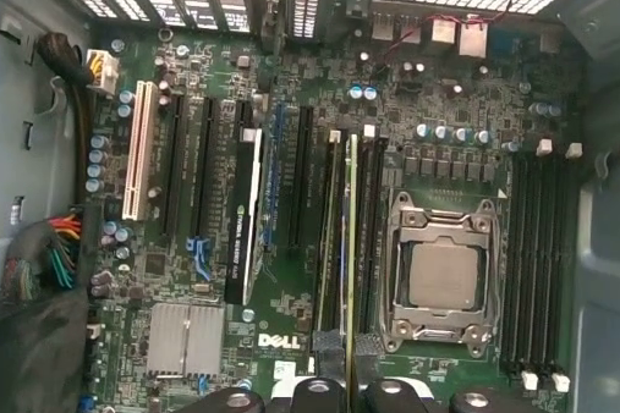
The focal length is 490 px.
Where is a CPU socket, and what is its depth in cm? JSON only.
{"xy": [437, 296], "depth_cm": 30.7}
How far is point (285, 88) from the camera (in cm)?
31.8
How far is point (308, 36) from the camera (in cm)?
30.4
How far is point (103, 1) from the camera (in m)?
0.275
